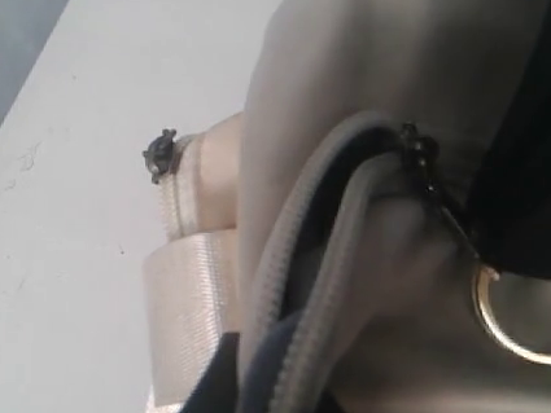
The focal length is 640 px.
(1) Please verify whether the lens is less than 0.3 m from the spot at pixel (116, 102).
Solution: No
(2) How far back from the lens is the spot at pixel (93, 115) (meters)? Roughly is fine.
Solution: 0.45 m
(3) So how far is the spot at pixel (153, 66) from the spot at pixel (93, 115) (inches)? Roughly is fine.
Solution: 2 in
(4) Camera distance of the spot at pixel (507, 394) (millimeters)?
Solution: 186 mm
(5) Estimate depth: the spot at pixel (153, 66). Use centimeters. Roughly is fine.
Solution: 46 cm
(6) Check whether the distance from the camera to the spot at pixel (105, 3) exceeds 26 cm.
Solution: Yes
